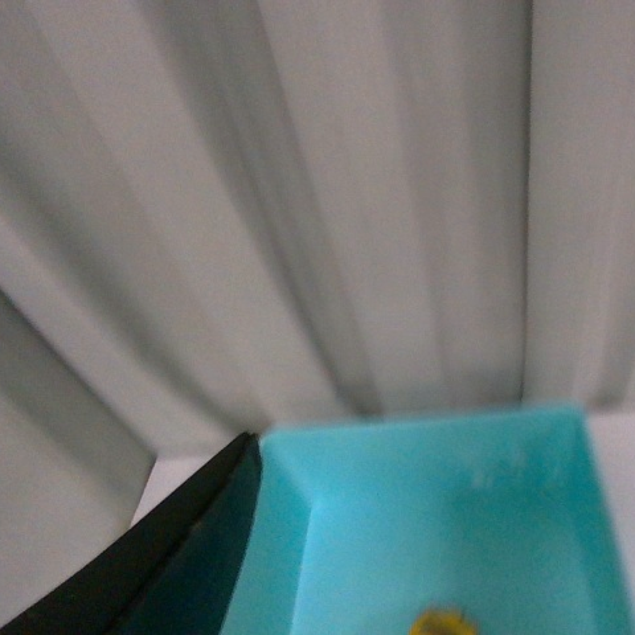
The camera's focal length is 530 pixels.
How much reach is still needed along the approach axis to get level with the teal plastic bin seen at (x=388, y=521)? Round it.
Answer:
About 20 cm.
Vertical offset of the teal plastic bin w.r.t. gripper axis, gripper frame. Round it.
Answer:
Looks like 27 cm down.
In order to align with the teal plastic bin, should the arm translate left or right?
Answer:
Should be left.
